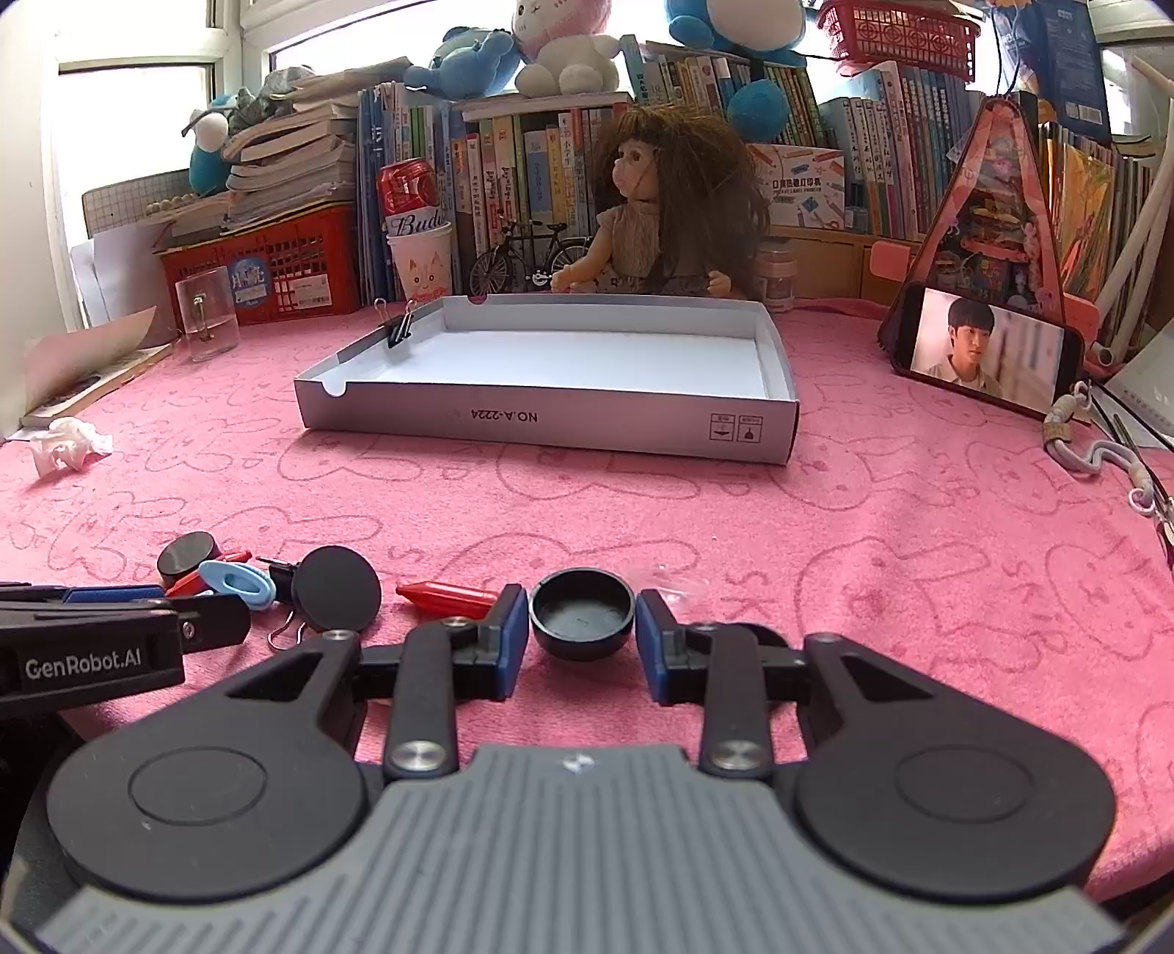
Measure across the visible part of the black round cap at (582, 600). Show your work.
Actual size ≈ 2.8 cm
Endpoints: (582, 567), (582, 661)
Apparent size = 661 - 567 = 94 px
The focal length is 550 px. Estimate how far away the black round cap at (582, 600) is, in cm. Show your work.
Depth = focal length * actual size / apparent size = 550 * 2.8 / 94 = 16.4 cm
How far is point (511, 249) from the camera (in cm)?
63.3
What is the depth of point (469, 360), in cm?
42.9
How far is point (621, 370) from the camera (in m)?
0.40
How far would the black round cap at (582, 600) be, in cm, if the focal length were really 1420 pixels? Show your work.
Depth = focal length * actual size / apparent size = 1420 * 2.8 / 94 = 42.3 cm
